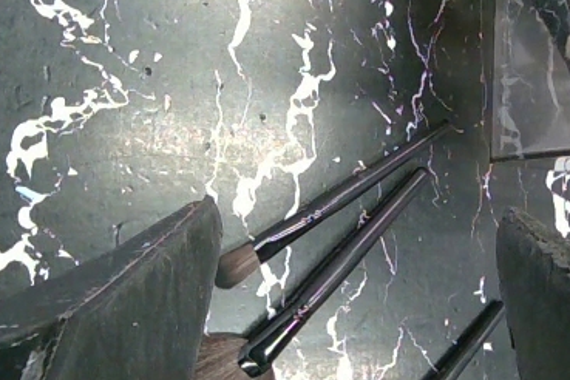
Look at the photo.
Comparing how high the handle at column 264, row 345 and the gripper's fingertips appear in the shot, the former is lower.
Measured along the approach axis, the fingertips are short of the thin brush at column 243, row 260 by 7 centimetres.
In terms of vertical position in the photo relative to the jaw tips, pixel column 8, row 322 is further down.
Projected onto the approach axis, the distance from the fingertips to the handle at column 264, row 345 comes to 4 centimetres.
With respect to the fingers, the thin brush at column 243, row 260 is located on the left.
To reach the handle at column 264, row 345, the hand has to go left.
